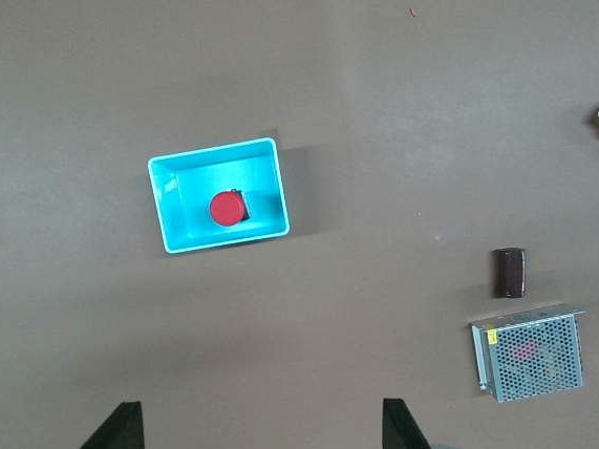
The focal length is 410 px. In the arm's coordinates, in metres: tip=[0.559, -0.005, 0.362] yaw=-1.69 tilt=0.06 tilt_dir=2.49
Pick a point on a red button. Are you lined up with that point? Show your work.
Red button: pixel (228, 207)
Where the gripper would land: (292, 263)
Error right in the image ≈ -0.066 m
Error up in the image ≈ 0.077 m
Image right, in the arm's axes = (cos(yaw), sin(yaw)) = (cos(-1.69), sin(-1.69)) = (-0.119, -0.993)
Image up, in the arm's axes = (-sin(yaw), cos(yaw)) = (0.993, -0.119)
Move = error right · image right + error up · image up = -0.066 · (-0.119, -0.993) + 0.077 · (0.993, -0.119) = (0.084, 0.056) m
New position = tip + move = (0.559, -0.005) + (0.084, 0.056) = (0.643, 0.051) m
Length of the move = √(0.084² + 0.056²) = 0.101 m
Lined up (within 0.02 m)? 0.101 ≥ 0.02, so no
